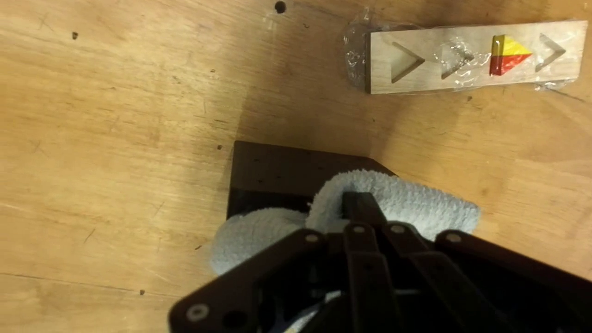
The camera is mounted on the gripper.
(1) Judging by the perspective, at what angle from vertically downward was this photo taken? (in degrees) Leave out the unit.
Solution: 18
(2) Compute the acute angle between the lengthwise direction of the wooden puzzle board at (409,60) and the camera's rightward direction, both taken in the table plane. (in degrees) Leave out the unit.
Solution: 4
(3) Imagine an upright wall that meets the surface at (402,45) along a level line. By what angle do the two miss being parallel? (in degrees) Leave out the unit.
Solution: 89
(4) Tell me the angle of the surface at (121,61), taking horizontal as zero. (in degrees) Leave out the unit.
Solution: 0
